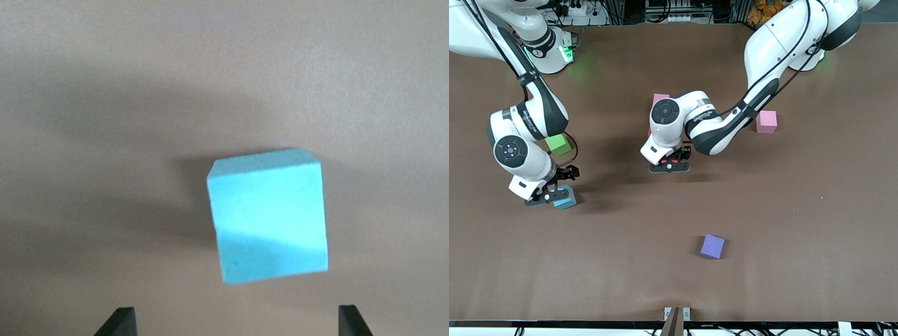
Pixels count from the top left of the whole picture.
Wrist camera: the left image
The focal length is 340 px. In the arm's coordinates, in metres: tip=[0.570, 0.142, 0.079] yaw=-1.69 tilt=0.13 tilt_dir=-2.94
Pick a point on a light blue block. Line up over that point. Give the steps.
Light blue block: at (268, 229)
Going straight down, the gripper lands at: (239, 289)
Gap right in the picture ≈ 0.015 m
Gap up in the picture ≈ 0.034 m
Picture right, in the arm's axes = (cos(yaw), sin(yaw)) = (cos(-1.69), sin(-1.69)) = (-0.119, -0.993)
Picture up, in the arm's axes = (-sin(yaw), cos(yaw)) = (0.993, -0.119)
Move = gap right × picture right + gap up × picture up = 0.015 × (-0.119, -0.993) + 0.034 × (0.993, -0.119) = (0.032, -0.019) m
Goal = tip + move = (0.570, 0.142) + (0.032, -0.019) = (0.602, 0.123) m
Length of the move = √(0.032² + (-0.019)²) = 0.037 m
Lined up before the move (within 0.02 m)? 0.037 ≥ 0.02, so no
